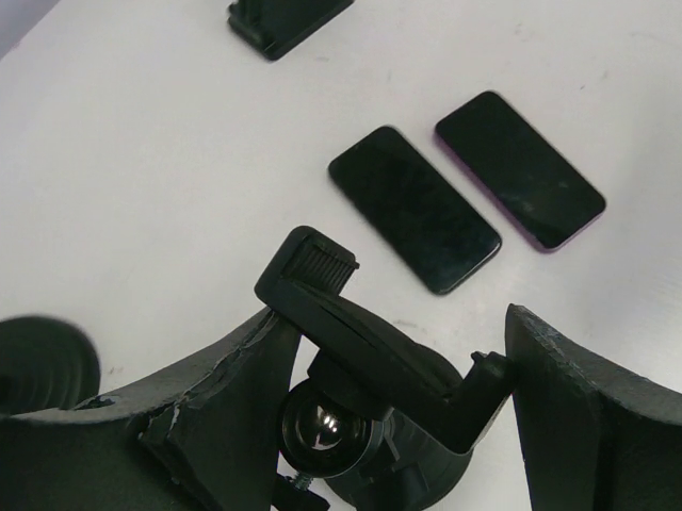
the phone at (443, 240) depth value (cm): 36.1
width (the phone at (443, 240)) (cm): 6.9
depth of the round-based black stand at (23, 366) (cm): 32.4
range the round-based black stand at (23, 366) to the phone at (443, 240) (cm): 31.7
